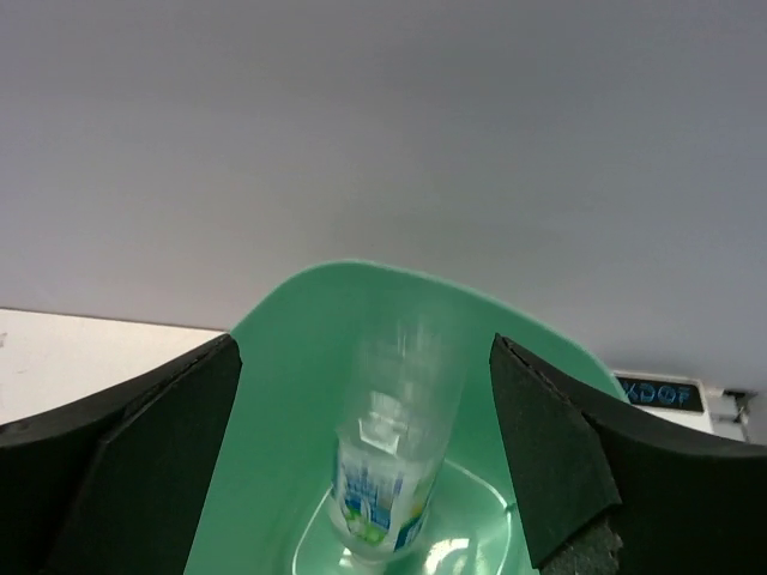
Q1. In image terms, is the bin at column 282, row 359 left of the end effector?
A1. yes

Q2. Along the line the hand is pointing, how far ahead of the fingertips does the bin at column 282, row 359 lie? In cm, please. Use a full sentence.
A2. The bin at column 282, row 359 lies ahead of the gripper tips, along the gripper axis, by 7.2cm.

